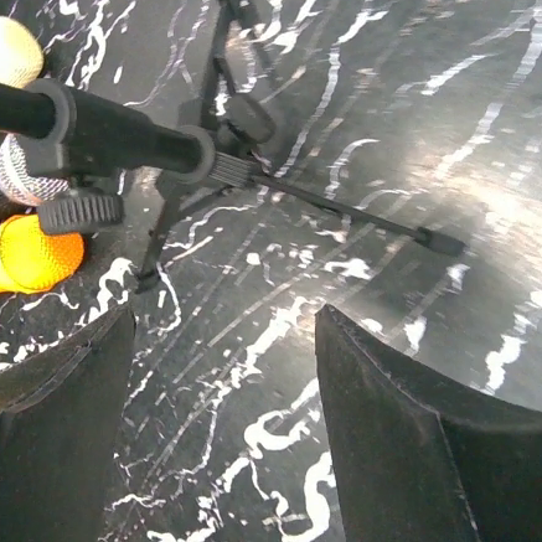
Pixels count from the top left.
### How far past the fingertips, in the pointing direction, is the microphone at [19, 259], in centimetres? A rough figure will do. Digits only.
10

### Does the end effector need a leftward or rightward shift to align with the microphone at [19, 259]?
left

